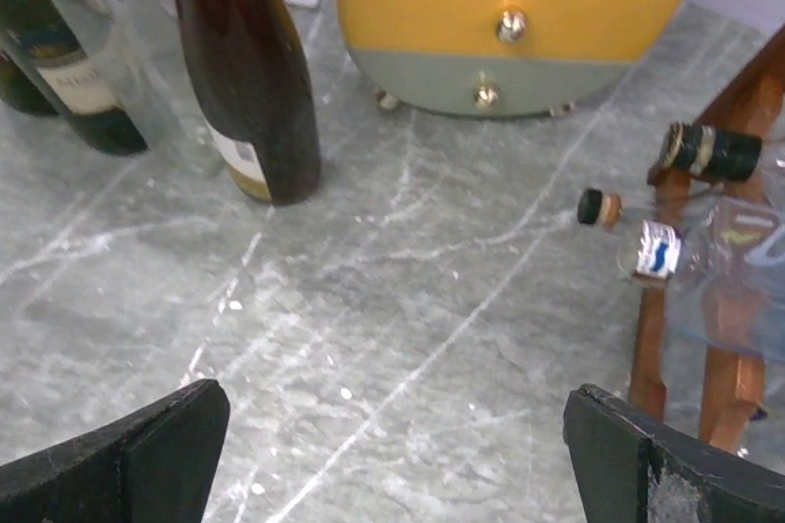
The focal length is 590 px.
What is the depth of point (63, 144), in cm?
48.8
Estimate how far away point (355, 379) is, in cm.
45.9
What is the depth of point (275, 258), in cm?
47.8
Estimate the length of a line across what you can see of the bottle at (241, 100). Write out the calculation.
Actual size ≈ 6.9 cm
Edges: (203, 110), (309, 83)
Size in pixels = sqrt((309 - 203)^2 + (110 - 83)^2) = 109 px
